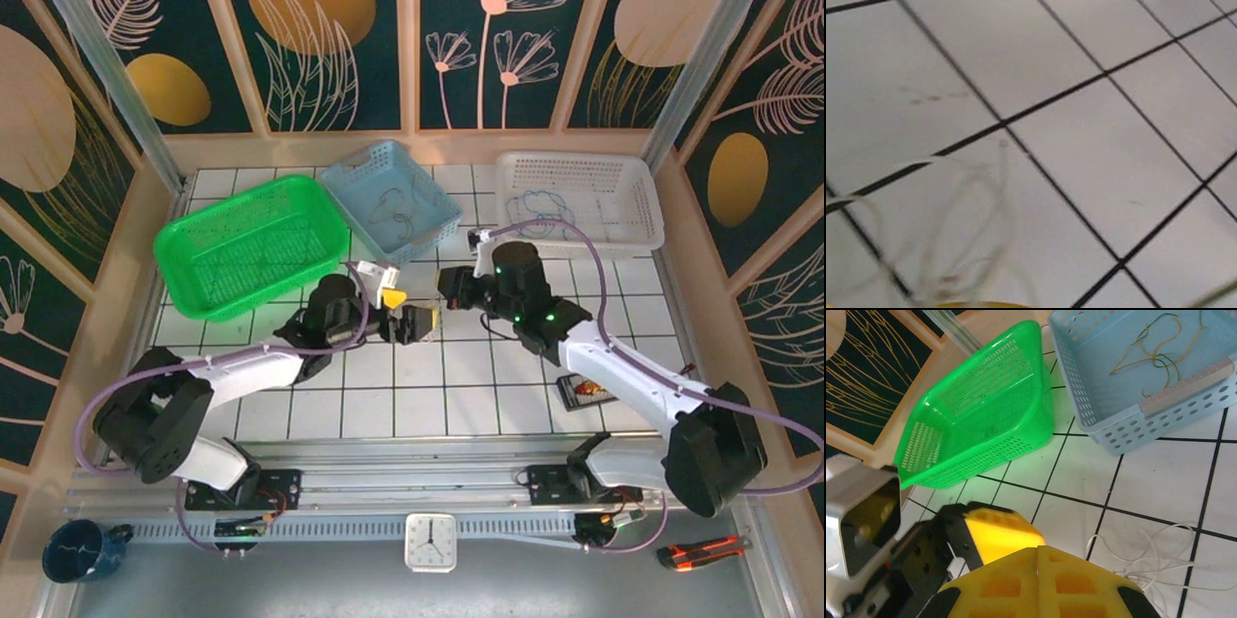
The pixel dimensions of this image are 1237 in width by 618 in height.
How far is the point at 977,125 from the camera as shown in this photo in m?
0.312

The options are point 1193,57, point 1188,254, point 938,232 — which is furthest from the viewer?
point 1193,57

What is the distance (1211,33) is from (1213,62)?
40 millimetres

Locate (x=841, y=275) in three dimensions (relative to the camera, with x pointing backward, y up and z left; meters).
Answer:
(-0.239, -0.048, 0.075)

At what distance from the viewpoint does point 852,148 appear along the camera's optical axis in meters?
0.273

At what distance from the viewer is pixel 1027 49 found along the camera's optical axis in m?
0.364

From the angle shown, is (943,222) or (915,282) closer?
(915,282)

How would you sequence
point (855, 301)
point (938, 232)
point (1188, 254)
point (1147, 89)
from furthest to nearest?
point (1147, 89) > point (1188, 254) > point (938, 232) > point (855, 301)

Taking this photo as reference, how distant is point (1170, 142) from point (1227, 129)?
2.61 inches

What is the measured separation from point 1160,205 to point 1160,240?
2.4cm

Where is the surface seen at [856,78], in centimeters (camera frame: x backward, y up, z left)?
(-29.6, 3.8, 8.6)

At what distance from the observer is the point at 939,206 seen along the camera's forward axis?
0.275m

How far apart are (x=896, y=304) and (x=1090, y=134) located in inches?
6.11

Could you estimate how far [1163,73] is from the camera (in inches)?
16.33

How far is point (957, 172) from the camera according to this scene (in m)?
0.289

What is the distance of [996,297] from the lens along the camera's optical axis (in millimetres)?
261

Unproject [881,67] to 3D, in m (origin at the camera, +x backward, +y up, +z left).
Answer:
(-0.306, 0.045, 0.077)

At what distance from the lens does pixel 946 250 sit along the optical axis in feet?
0.866

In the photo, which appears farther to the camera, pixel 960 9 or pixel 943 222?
pixel 960 9

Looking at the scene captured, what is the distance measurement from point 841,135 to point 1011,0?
0.532 ft

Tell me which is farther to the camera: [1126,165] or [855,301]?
[1126,165]

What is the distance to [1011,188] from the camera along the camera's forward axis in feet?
0.977
